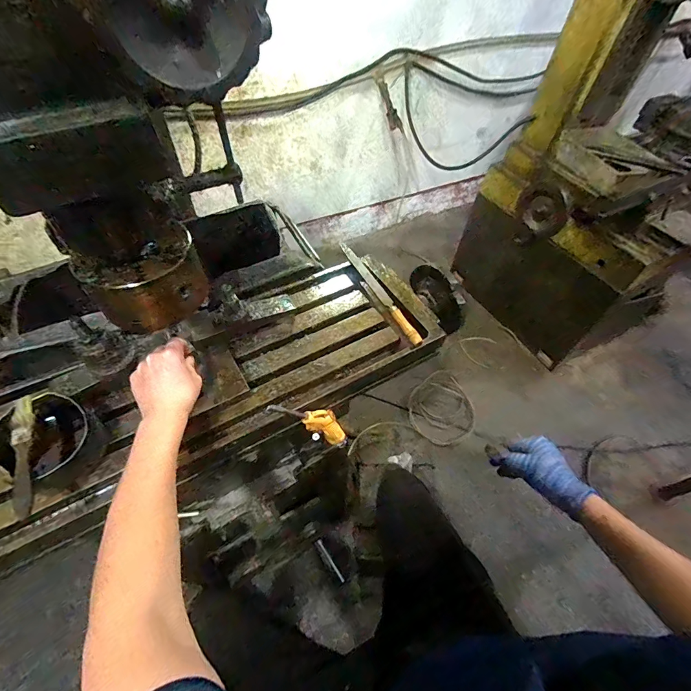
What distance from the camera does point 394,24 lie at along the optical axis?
4.774ft

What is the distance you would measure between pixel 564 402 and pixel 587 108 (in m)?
1.211

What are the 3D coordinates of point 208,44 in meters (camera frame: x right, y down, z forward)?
(-0.091, -0.199, 0.240)

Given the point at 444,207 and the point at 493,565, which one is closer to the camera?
the point at 493,565

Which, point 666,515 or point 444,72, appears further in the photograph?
point 444,72

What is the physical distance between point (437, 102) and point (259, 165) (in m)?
0.955

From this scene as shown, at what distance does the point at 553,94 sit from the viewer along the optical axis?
1308 mm

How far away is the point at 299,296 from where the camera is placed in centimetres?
66.1

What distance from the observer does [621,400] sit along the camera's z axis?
1609 mm

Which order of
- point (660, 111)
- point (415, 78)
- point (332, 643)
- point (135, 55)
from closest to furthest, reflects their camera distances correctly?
point (135, 55), point (332, 643), point (660, 111), point (415, 78)

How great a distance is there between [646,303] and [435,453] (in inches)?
50.41

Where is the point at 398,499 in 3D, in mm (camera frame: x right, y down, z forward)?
(102, 296, 697)

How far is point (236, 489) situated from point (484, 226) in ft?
5.739

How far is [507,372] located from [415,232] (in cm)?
111.6

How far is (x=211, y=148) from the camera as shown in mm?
1400

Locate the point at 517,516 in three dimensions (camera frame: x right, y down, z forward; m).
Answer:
(0.613, 0.610, 1.291)

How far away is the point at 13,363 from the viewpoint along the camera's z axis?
54.0 centimetres

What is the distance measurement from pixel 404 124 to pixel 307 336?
1.494 m

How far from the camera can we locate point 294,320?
626 millimetres

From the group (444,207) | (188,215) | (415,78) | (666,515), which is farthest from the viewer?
(444,207)

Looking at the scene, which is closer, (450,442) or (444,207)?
(450,442)

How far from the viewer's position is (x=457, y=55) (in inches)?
66.85

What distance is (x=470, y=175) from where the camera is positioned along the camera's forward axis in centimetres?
226.9
